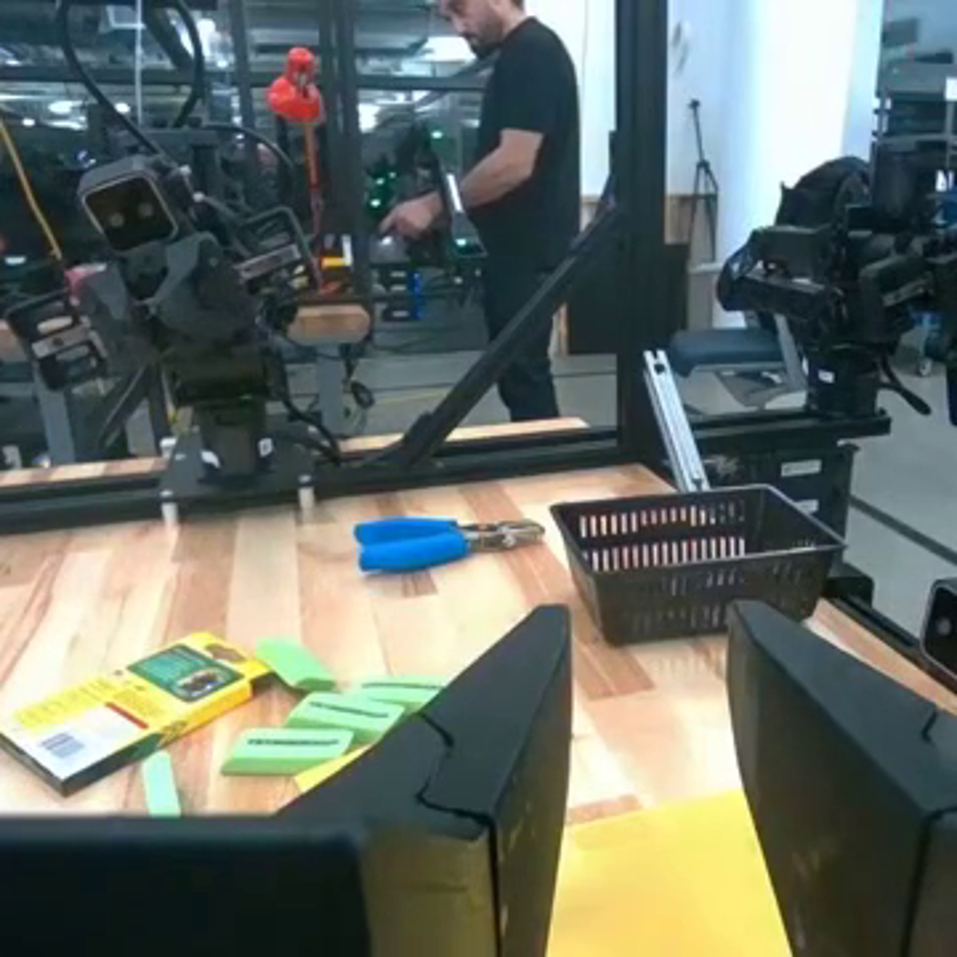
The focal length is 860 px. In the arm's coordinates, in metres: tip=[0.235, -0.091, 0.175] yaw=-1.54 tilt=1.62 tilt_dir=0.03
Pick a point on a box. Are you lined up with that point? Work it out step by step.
Box: at (99, 727)
Going straight down, the gripper lands: below the image
Error right in the image ~ -0.243 m
Error up in the image ~ 0.260 m
Image right, in the arm's axes = (cos(yaw), sin(yaw)) = (cos(-1.54), sin(-1.54)) = (0.031, -1.000)
Image up, in the arm's axes = (-sin(yaw), cos(yaw)) = (1.000, 0.031)
Move = error right * image right + error up * image up = -0.243 * (0.031, -1.000) + 0.260 * (1.000, 0.031) = (0.252, 0.251) m
Goal = tip + move = (0.235, -0.091) + (0.252, 0.251) = (0.487, 0.160) m
Length of the move = sqrt(0.252**2 + 0.251**2) = 0.356 m
Lined up (within 0.02 m)? 0.356 >= 0.02, so no
